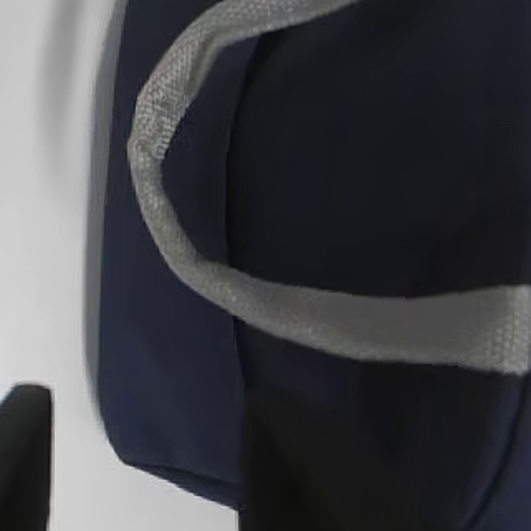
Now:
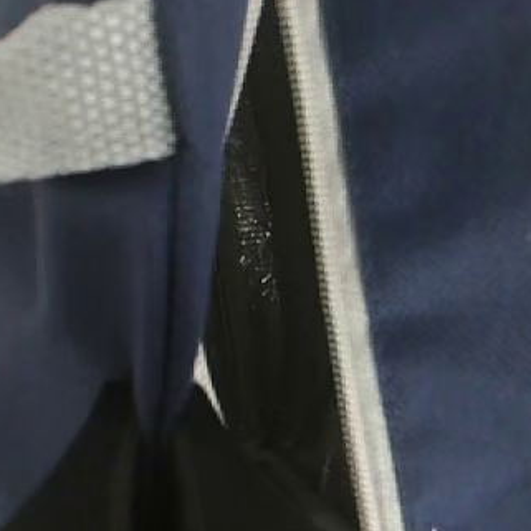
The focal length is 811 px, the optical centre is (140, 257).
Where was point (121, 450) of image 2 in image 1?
on the gripper
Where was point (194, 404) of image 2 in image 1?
on the gripper
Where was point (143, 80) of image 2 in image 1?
out of view
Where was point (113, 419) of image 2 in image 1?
on the gripper
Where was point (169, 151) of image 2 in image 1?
out of view
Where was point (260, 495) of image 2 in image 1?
on the gripper
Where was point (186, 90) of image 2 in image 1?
out of view
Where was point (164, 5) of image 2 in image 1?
out of view
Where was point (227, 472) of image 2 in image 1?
on the gripper
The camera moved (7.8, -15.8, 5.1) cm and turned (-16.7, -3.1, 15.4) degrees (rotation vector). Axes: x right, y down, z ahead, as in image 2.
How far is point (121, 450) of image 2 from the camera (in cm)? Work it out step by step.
In image 1: it moves with the camera, so can't triangulate
Depth by eye ≈ 9.5 cm
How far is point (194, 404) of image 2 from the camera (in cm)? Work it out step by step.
In image 1: it moves with the camera, so can't triangulate
Depth by eye ≈ 10.9 cm
